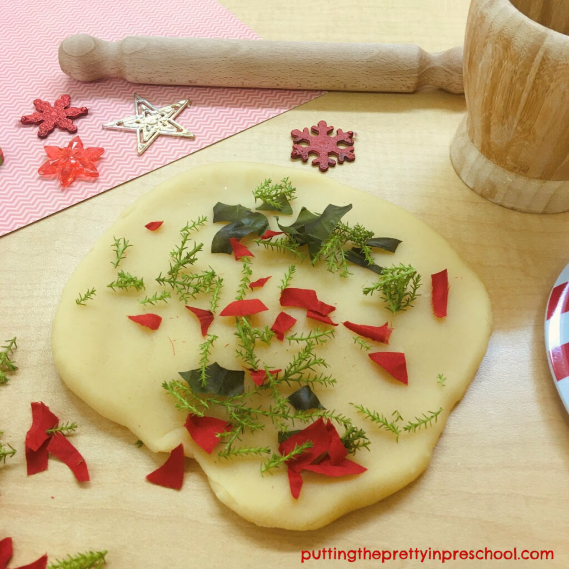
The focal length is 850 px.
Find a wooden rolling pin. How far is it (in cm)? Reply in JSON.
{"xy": [261, 63], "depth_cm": 51.1}
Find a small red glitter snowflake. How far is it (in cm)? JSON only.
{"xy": [54, 115], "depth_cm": 50.4}
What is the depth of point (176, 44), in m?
0.512
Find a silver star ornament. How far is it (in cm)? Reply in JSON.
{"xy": [151, 122], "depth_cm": 50.3}
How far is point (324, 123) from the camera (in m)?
0.500
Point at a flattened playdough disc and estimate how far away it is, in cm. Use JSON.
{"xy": [172, 348], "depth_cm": 39.8}
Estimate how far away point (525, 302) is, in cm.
42.6
